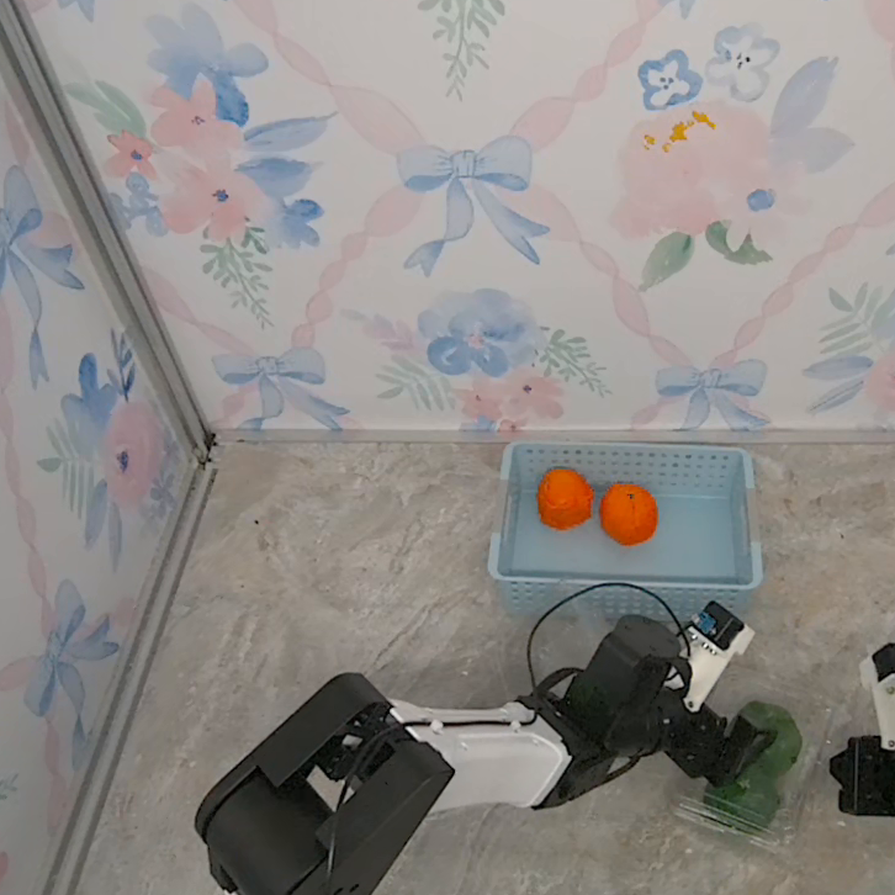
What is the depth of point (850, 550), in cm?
111.8
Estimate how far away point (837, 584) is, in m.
1.09
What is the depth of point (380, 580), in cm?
108.9
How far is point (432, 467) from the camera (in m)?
1.20
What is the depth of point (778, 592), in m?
1.08
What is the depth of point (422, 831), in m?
0.48
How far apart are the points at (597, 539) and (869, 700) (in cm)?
36.1
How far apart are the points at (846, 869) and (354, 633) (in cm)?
57.4
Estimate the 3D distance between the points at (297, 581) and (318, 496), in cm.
13.1
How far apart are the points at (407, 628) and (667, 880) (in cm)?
39.5
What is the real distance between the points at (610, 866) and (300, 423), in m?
0.73
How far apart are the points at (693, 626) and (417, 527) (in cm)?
46.0
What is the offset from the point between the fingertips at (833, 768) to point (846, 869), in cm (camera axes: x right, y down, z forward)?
0.9, 9.3, -1.0
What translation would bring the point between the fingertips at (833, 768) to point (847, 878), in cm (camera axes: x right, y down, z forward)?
1.0, 10.1, -1.2
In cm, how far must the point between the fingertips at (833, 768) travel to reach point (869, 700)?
13.3
